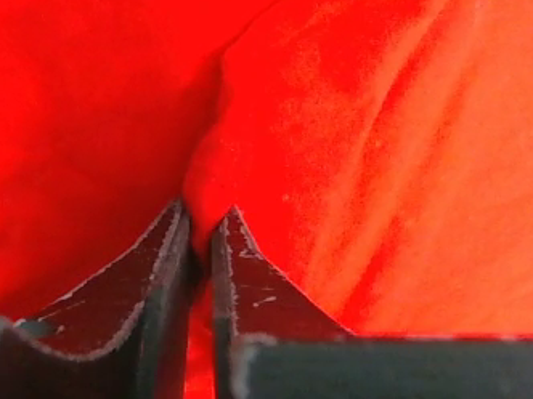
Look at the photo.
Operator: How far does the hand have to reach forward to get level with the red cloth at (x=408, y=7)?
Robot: Approximately 47 mm.
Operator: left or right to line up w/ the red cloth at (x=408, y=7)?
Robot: Right.
